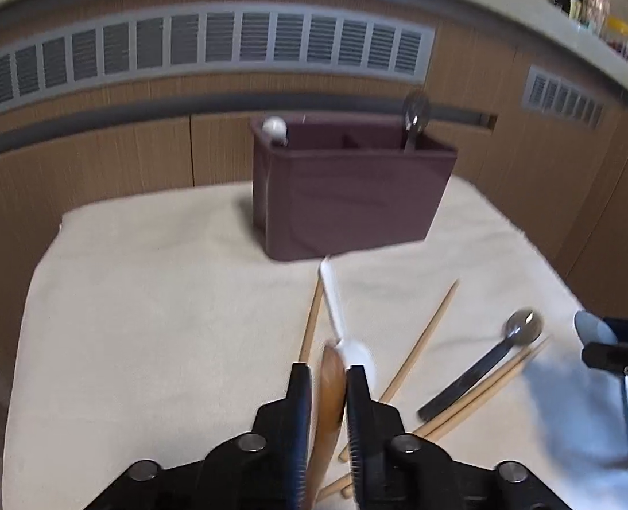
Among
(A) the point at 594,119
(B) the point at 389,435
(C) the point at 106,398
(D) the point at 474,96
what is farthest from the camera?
(A) the point at 594,119

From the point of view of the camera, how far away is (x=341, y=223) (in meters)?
0.311

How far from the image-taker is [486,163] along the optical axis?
0.525 m

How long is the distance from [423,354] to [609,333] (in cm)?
14.8

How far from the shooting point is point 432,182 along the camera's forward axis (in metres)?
0.320

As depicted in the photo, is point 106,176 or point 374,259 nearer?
point 374,259

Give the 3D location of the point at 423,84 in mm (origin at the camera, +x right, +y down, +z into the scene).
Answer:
(143, -228, 414)

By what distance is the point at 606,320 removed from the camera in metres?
0.193

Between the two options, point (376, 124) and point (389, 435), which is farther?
point (376, 124)

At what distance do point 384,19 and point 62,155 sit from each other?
411 mm

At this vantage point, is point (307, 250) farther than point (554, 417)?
Yes

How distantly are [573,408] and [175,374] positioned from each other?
31.4 cm

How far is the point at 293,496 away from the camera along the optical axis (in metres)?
0.064

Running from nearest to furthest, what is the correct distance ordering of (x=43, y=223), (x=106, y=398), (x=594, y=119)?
(x=106, y=398) → (x=43, y=223) → (x=594, y=119)

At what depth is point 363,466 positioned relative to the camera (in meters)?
0.074

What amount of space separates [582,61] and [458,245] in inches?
18.81

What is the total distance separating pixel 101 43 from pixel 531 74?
0.591 meters

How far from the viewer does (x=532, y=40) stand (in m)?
0.393

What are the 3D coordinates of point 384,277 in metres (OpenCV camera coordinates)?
(0.064, 0.020, 0.318)

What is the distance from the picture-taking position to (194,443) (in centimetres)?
18.3

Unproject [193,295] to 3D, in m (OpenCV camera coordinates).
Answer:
(-0.099, 0.032, 0.277)

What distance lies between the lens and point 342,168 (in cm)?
27.2

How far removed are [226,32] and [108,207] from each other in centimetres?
24.0
